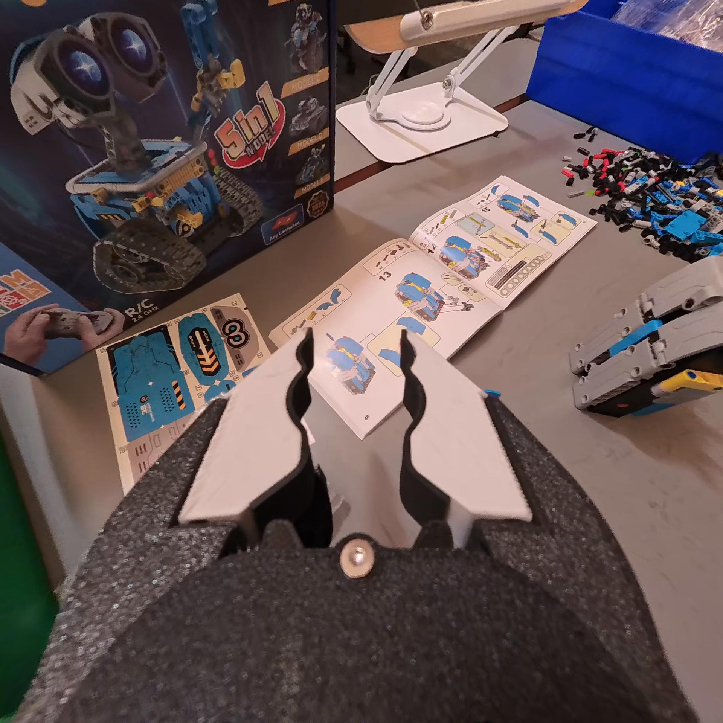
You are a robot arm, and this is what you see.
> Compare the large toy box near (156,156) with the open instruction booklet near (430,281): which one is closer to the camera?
the large toy box
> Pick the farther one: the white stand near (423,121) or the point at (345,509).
the white stand near (423,121)
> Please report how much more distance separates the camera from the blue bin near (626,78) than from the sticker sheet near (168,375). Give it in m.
0.142 m
